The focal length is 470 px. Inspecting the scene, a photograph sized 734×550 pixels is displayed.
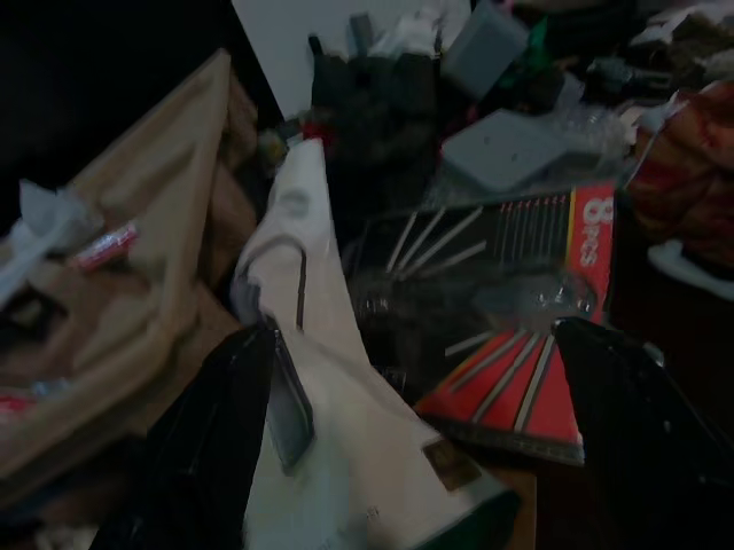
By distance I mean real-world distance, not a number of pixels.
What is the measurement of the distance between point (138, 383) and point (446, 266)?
0.155 m

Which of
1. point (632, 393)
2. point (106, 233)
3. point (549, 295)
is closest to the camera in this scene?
point (632, 393)

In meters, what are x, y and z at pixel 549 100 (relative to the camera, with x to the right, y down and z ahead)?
(0.120, -0.117, 0.320)

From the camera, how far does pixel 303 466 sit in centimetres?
15.8

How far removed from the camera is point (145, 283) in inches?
8.76

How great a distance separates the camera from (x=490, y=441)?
0.588 ft

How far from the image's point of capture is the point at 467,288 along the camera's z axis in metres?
0.232

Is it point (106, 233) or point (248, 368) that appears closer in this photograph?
point (248, 368)

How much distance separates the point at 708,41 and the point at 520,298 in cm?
32.3

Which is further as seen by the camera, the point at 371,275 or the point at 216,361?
the point at 371,275

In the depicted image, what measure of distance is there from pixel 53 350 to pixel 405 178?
218 mm

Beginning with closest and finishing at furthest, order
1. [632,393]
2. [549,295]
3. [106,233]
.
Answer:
[632,393] → [549,295] → [106,233]

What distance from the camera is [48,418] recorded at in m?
0.172

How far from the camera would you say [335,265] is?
212 millimetres

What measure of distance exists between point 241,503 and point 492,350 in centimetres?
14.4

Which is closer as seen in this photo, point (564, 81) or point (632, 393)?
point (632, 393)

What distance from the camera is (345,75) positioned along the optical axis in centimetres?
34.7

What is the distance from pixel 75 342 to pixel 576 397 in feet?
0.713

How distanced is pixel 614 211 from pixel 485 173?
90mm

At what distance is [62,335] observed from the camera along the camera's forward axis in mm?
219

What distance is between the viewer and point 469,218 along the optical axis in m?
0.262

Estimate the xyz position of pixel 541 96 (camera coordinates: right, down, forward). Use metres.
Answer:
(0.114, -0.120, 0.321)

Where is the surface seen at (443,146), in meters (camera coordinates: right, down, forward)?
(0.043, -0.080, 0.298)
